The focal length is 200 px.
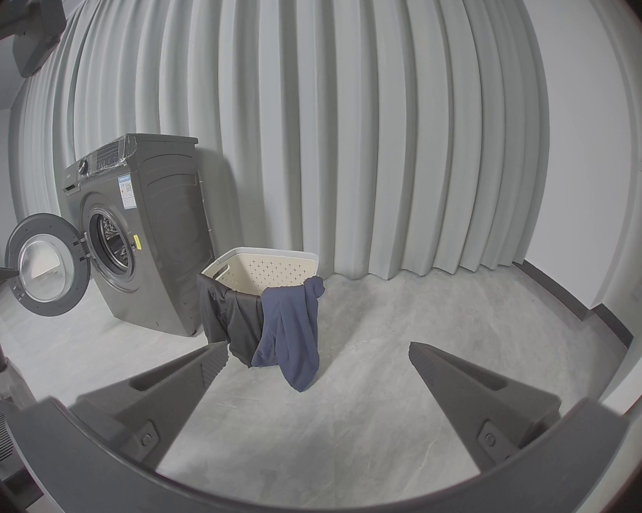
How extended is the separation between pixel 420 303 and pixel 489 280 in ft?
2.13

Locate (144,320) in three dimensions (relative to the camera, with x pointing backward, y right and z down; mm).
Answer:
(-707, -846, 323)

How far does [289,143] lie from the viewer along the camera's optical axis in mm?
819

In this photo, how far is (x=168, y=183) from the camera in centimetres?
58.9

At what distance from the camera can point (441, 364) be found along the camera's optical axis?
0.07 metres

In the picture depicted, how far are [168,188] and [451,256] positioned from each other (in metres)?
1.53

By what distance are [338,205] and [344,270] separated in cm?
38.0

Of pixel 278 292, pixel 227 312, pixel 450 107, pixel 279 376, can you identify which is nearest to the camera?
pixel 278 292

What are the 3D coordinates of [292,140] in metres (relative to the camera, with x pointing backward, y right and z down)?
(-0.829, -0.133, -0.549)

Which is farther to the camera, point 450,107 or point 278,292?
point 450,107

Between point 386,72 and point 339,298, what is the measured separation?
1.19 metres

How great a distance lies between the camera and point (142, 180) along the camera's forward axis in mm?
458

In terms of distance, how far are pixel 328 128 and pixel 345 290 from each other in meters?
0.85

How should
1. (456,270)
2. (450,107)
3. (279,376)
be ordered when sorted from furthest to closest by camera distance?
(456,270)
(450,107)
(279,376)

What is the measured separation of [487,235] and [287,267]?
4.069ft

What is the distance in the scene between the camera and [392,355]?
70.4cm

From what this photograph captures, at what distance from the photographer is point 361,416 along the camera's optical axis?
1.642 ft

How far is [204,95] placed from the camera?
0.69 m

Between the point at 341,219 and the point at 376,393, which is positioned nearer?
the point at 376,393

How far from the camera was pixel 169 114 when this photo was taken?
0.70 meters

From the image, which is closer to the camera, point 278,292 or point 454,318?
point 278,292

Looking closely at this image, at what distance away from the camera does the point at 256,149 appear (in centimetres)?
86.8

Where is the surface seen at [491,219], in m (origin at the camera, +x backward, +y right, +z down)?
(-0.962, 1.051, -0.215)
